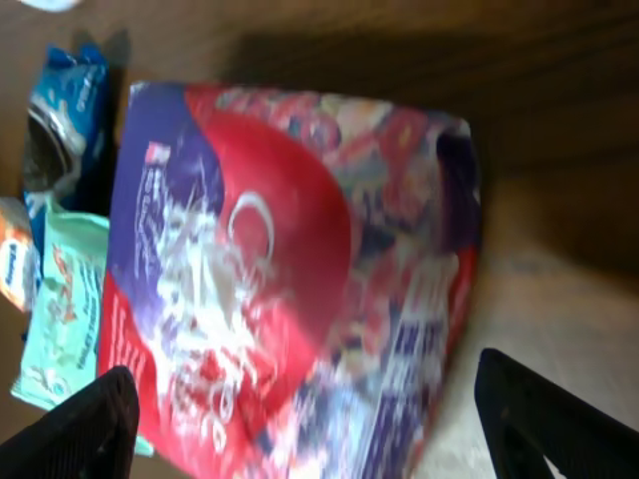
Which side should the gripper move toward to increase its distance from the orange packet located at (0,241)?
right
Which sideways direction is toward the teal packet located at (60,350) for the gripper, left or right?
left
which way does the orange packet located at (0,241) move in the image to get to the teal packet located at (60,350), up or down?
down
